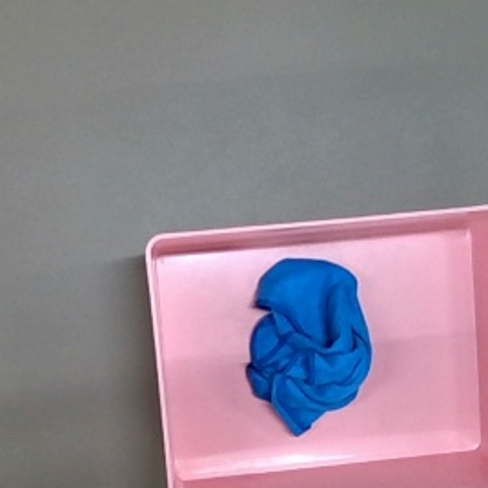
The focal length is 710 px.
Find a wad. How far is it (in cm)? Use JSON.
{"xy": [306, 348], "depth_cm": 62.6}
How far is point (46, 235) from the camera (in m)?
0.645
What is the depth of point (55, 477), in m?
0.669
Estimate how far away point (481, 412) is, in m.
0.672
